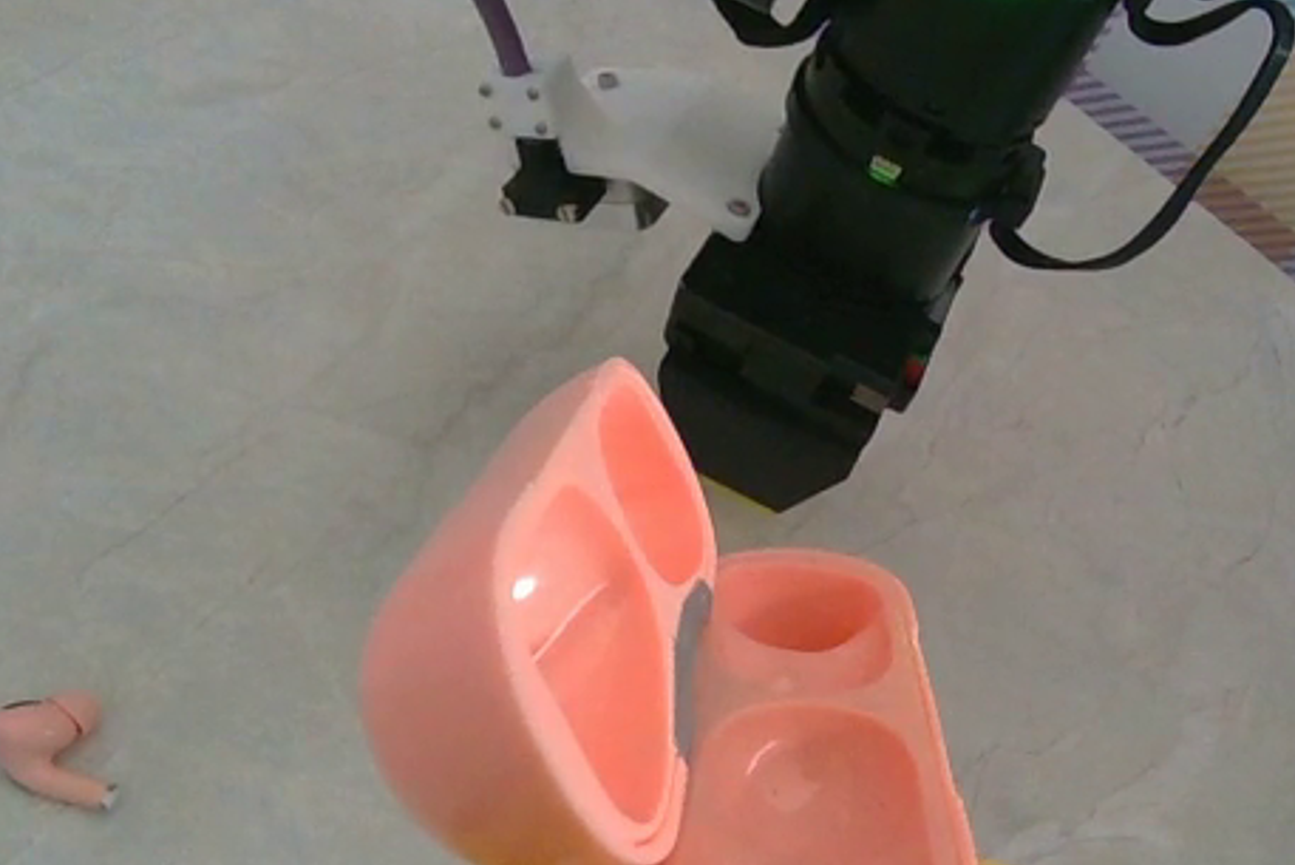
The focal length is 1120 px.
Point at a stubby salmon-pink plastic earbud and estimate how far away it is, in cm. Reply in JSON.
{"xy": [32, 733], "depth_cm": 25.1}
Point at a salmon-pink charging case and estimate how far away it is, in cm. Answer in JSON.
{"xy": [800, 863], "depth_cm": 7.2}
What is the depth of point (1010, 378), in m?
0.478
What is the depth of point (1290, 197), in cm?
68.1
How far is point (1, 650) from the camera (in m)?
0.269
